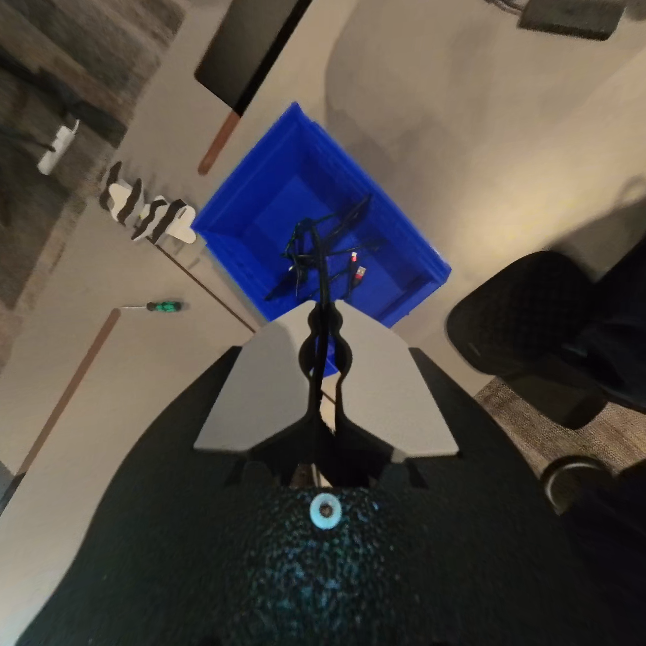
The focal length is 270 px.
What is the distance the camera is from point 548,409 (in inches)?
18.94

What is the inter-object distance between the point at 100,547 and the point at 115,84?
1.883 metres

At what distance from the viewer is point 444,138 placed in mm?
394

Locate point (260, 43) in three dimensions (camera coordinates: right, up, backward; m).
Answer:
(-0.099, 0.444, -0.431)

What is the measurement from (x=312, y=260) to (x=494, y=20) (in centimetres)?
40.3

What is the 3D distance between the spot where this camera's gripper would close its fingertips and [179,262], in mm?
452

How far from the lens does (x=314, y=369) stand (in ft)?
0.471

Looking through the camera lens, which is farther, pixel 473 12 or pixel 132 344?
pixel 132 344

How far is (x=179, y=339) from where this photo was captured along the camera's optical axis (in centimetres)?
51.0

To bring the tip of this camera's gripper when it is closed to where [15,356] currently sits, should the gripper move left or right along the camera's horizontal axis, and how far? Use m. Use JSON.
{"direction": "left", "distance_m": 0.677}

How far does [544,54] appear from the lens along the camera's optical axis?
1.181ft

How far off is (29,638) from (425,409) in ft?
0.268

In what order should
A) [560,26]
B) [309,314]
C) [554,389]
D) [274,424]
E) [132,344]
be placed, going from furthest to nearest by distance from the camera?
1. [132,344]
2. [554,389]
3. [560,26]
4. [309,314]
5. [274,424]

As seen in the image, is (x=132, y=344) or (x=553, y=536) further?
(x=132, y=344)

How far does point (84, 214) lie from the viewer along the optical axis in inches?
20.72

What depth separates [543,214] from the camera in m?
0.380

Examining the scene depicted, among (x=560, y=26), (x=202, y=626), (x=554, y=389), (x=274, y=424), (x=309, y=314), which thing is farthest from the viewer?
(x=554, y=389)

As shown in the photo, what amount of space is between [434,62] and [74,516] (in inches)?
43.46

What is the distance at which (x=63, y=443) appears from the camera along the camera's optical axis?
1.951 ft

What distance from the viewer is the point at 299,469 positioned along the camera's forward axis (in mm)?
465

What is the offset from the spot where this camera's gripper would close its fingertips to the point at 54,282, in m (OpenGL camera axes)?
(-0.551, 0.074, -0.411)

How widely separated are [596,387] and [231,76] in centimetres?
79.7

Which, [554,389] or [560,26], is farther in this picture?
[554,389]

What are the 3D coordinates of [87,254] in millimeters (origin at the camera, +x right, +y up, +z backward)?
(-463, 134, -533)

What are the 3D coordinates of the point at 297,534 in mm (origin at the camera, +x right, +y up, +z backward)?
(-4, -36, -47)

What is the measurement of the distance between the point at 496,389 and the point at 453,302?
869 millimetres

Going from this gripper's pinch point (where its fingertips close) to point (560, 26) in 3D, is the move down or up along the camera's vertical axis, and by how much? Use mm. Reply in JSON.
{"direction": "up", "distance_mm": 373}
